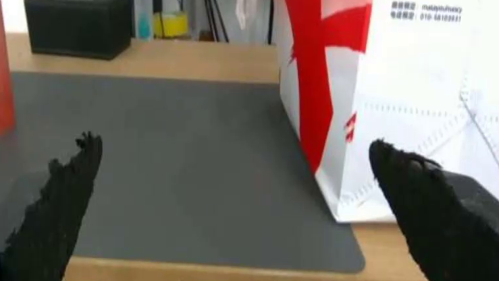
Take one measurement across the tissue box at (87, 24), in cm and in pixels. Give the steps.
True size ≈ 23.2 cm
Edge pixels: (27, 20), (130, 28)
Size in the image = √((130 − 27)² + (28 − 20)²) = 103 px
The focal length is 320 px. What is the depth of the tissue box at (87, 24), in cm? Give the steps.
Depth = focal length × true size / size in the image = 320 × 23.2 / 103 = 72.1 cm
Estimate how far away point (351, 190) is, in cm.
32.3
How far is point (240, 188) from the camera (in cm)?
38.2
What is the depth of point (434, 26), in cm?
27.1
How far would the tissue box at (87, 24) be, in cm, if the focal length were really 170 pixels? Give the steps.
Depth = focal length × true size / size in the image = 170 × 23.2 / 103 = 38.3 cm
